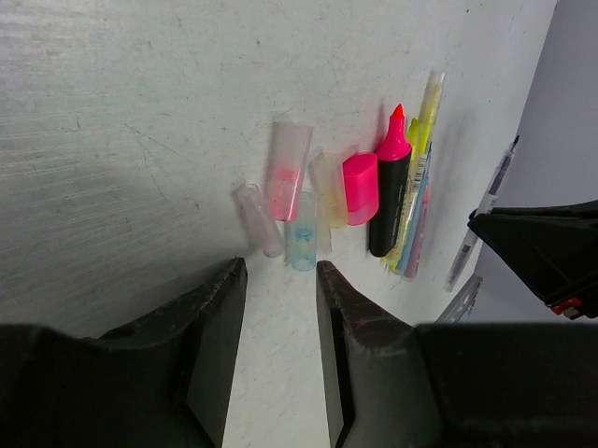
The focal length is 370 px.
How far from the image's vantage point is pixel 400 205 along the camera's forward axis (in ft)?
0.764

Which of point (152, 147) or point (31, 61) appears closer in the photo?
point (31, 61)

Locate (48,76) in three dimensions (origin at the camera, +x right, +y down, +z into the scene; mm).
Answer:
(-55, -34, 82)

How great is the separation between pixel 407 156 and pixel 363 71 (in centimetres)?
5.7

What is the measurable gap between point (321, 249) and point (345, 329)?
0.384 feet

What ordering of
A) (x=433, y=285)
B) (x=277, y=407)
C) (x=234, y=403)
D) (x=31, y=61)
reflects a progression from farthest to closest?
1. (x=433, y=285)
2. (x=277, y=407)
3. (x=234, y=403)
4. (x=31, y=61)

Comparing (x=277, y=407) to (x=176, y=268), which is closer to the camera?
(x=176, y=268)

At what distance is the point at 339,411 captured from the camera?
0.074m

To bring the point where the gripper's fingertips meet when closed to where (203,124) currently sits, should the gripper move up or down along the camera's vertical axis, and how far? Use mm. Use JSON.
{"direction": "up", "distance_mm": 50}

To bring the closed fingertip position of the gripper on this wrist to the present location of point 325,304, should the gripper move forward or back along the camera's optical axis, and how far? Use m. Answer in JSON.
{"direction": "back", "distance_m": 0.048}

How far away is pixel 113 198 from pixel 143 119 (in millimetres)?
24

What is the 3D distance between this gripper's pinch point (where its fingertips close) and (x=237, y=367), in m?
0.062

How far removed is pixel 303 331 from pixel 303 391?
0.057 meters

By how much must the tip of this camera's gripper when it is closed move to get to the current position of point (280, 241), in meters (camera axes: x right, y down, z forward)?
(0.000, -0.010, 0.020)

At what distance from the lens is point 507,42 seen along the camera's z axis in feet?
1.121

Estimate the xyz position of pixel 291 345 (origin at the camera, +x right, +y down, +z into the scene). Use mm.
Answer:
(0, 69, 212)

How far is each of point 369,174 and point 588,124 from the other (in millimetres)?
511

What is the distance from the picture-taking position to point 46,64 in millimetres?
81

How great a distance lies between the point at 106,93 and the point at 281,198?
0.080 meters

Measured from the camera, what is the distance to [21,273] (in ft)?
0.297

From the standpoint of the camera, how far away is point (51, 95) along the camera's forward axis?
0.083 metres

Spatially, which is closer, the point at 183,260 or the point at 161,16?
the point at 161,16

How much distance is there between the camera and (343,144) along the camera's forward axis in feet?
0.602

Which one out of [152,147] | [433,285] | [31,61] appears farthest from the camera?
[433,285]

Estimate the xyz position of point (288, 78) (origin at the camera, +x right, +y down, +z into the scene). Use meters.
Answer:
(-0.001, -0.057, 0.139)

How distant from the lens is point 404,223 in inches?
10.26

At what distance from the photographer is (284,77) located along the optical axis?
0.137 m
